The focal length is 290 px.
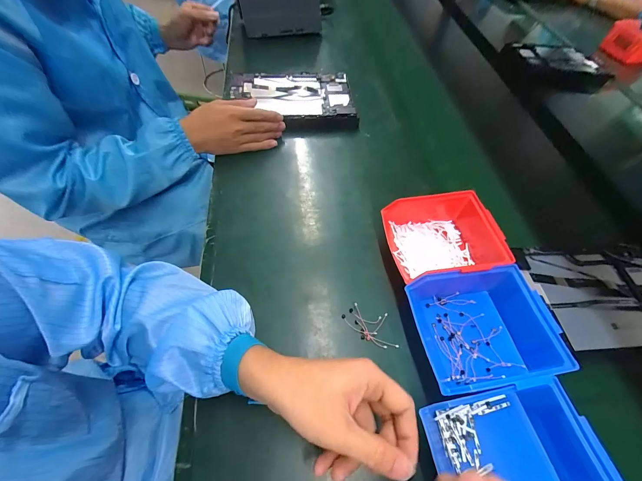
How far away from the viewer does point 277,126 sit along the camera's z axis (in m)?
0.517

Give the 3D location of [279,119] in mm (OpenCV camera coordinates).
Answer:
(-74, -214, 505)

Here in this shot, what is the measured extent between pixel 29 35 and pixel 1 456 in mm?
434

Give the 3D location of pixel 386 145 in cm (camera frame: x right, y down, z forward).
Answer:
(12.8, -18.4, 55.7)

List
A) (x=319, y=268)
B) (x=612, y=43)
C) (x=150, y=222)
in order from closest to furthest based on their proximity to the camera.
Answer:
1. (x=319, y=268)
2. (x=150, y=222)
3. (x=612, y=43)

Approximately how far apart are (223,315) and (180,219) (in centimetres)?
44.3

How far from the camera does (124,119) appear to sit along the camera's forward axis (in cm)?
52.9

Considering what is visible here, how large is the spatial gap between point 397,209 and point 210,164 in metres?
0.515

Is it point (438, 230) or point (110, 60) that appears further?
point (110, 60)

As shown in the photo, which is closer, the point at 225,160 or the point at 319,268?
the point at 319,268

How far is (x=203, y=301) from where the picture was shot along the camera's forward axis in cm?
28.1

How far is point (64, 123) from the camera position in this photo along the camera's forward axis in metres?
0.400

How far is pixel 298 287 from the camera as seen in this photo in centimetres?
38.2

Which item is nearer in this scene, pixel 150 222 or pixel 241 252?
pixel 241 252

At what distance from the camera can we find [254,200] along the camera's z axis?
0.461m

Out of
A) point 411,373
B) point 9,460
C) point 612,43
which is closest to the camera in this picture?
point 9,460

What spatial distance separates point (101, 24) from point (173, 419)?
0.621 meters

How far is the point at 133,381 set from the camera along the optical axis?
0.444 m

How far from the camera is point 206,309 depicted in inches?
10.80

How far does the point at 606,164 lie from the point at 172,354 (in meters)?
1.296

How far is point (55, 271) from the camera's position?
265 millimetres

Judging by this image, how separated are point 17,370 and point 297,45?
0.812 metres

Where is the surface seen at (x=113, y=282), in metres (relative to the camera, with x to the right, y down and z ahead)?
(-0.209, 0.042, 0.288)
